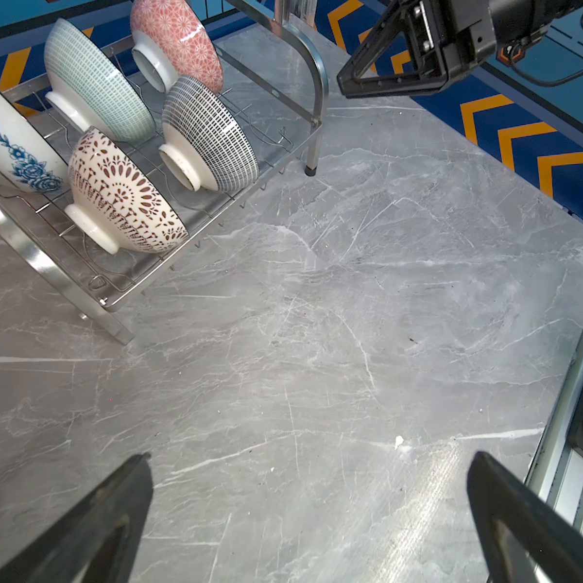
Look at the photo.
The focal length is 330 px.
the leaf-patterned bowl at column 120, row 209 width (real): 6.4 cm
